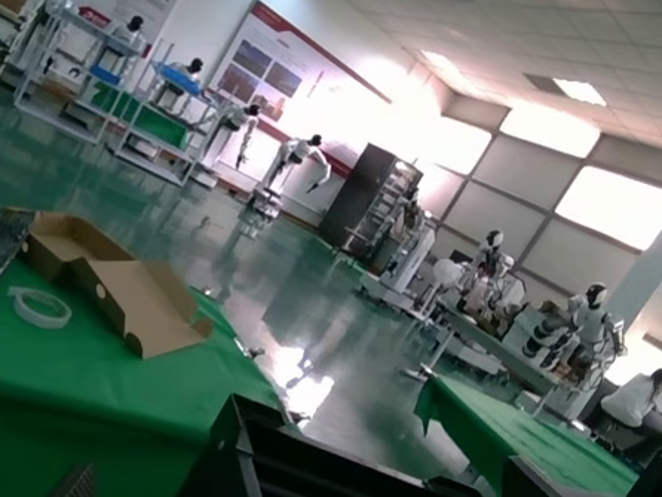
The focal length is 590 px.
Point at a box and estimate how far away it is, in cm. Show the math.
Position in the image: (141, 295)
Opposite edges: (37, 214), (194, 343)
Span in pixels = √((194 - 37)² + (343 - 214)²) = 203 px
True span ≈ 41.1 cm
Distance = focal length × true span / span in pixels = 590 × 41.1 / 203 = 119.5 cm
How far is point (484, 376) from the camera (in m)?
6.906
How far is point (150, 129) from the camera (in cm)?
711.7
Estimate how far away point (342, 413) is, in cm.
357.7
